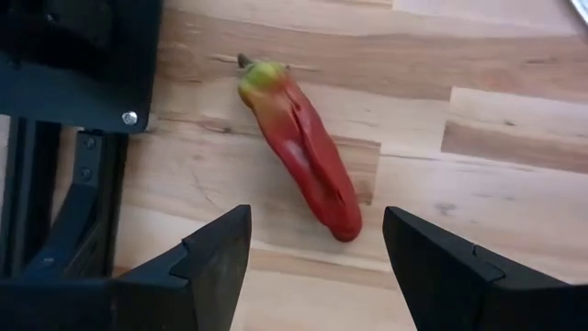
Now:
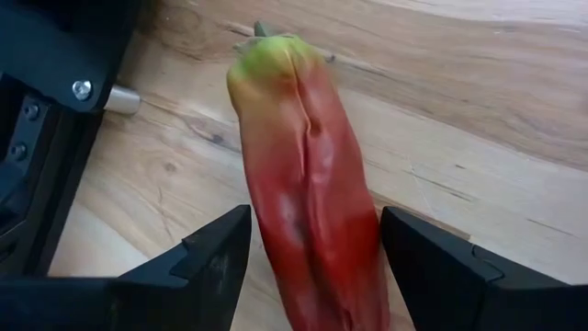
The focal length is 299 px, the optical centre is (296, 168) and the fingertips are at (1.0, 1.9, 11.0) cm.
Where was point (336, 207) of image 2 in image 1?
[318, 141]
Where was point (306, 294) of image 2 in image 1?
[315, 190]
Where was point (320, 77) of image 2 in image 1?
[290, 79]
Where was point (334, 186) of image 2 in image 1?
[314, 132]
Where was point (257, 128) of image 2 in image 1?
[265, 113]
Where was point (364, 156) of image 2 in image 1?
[321, 116]
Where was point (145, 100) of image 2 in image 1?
[163, 117]
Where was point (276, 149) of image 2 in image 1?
[279, 122]
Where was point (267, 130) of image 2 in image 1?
[271, 113]
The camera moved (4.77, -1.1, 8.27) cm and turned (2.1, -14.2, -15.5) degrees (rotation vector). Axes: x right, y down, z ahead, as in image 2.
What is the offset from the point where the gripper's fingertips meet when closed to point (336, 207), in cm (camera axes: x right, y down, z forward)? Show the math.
Same point in image 1: (318, 141)
Lens distortion: small
Corrected for the turn = (318, 141) rotated by (-2.1, 14.2, 15.5) degrees = (400, 168)
Disparity in x = 400 - 336 = 64 px
Pixels from centre = 400 - 296 = 104 px
Depth = (focal length * move right - pixels from centre * move ahead) / disparity = (299 * 4.77 - 104 * 8.27) / 64 = (1426.23 - 860.08) / 64 = 566.15 / 64 = 8.8 cm
Right of the camera = (x - centre x) * depth / focal length = (336 - 296) * 8.8 / 299 = 1.2 cm
Down from the camera = (y - centre y) * depth / focal length = (207 - 168) * 8.8 / 299 = 1.1 cm
Offset = (right, down, depth) - fingertips = (1.2, 1.1, 8.8) - (1.0, 1.9, 11.0) = (0.2, -0.8, -2.2) cm
Would the fingertips close on that exact spot? maybe
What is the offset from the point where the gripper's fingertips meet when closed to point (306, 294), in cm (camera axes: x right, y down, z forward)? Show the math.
Same point in image 1: (315, 190)
Lens distortion: small
Corrected for the turn = (315, 190) rotated by (-2.1, 14.2, 15.5) degrees = (383, 217)
Disparity in x = 383 - 306 = 77 px
Pixels from centre = 383 - 296 = 87 px
Depth = (focal length * move right - pixels from centre * move ahead) / disparity = (299 * 4.77 - 87 * 8.27) / 77 = (1426.23 - 719.49) / 77 = 706.74 / 77 = 9.2 cm
Right of the camera = (x - centre x) * depth / focal length = (306 - 296) * 9.2 / 299 = 0.3 cm
Down from the camera = (y - centre y) * depth / focal length = (294 - 168) * 9.2 / 299 = 3.9 cm
Offset = (right, down, depth) - fingertips = (0.3, 3.9, 9.2) - (1.0, 1.9, 11.0) = (-0.7, 2.0, -1.8) cm
Would the fingertips close on that exact spot? maybe
